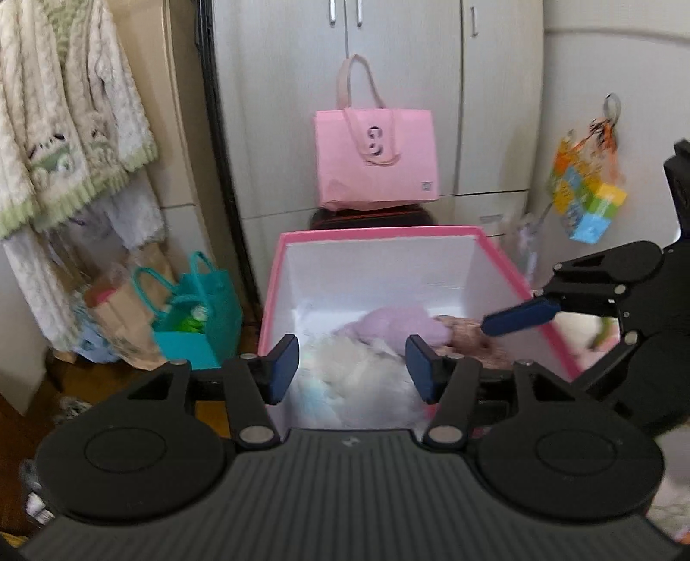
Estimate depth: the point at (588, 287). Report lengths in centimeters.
15.1
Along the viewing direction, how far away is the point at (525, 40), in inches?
29.2
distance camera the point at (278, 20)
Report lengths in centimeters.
63.7
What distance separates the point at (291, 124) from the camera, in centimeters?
80.8
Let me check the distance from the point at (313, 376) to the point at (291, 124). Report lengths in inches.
29.3
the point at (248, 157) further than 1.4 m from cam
No.
